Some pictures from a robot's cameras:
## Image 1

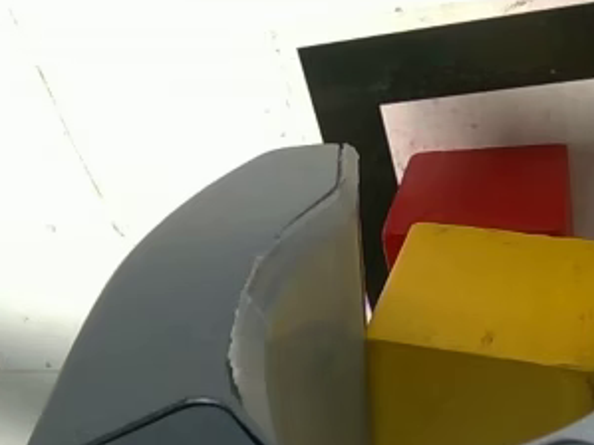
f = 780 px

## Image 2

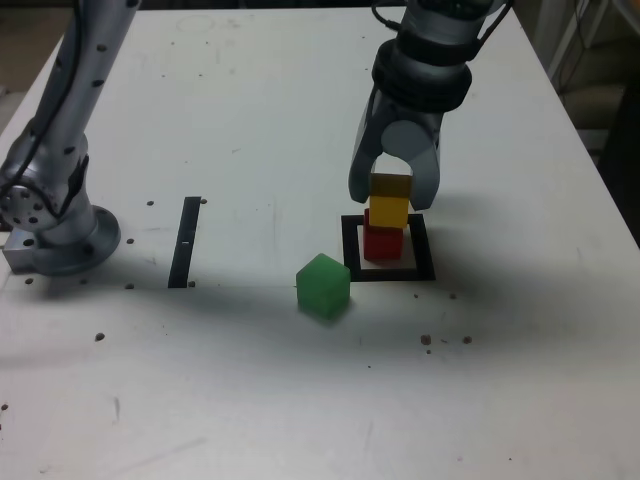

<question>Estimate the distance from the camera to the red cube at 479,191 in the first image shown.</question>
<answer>About 7.1 inches</answer>
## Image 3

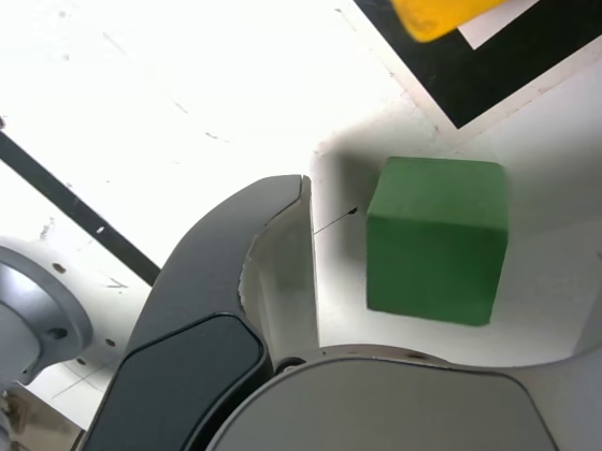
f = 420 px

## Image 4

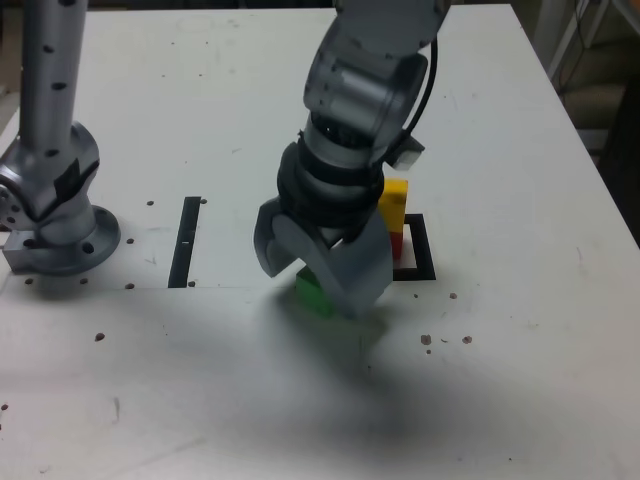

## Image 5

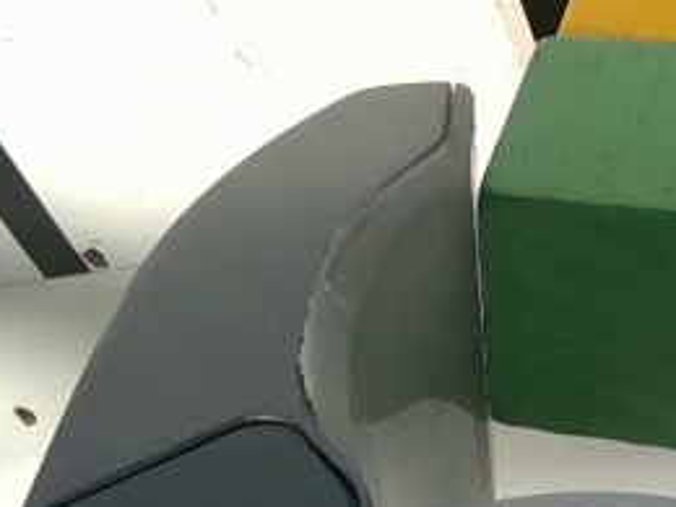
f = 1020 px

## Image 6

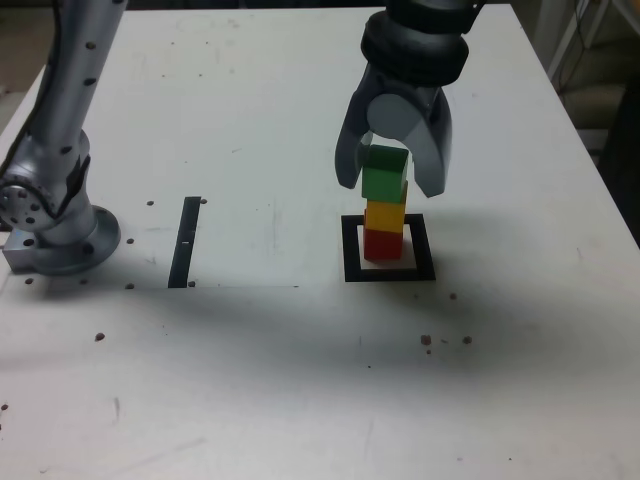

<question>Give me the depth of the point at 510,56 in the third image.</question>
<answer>About 4.8 inches</answer>
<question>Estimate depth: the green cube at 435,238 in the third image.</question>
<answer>About 4.7 inches</answer>
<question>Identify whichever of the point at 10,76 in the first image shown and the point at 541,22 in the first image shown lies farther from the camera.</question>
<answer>The point at 10,76 in the first image shown</answer>
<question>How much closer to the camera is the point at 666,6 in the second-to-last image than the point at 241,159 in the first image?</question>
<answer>2.9 inches</answer>
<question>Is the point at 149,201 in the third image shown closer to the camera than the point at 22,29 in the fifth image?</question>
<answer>Yes</answer>
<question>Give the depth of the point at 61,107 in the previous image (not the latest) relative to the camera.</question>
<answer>About 11.8 inches</answer>
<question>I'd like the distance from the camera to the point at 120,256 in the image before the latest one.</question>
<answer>About 13.1 inches</answer>
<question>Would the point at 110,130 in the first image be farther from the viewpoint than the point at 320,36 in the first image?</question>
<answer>Yes</answer>
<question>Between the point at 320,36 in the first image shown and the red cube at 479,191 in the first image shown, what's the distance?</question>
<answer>About 2.2 inches</answer>
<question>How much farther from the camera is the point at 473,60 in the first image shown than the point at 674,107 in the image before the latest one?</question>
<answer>2.6 inches</answer>
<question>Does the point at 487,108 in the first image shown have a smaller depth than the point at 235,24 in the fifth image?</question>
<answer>Yes</answer>
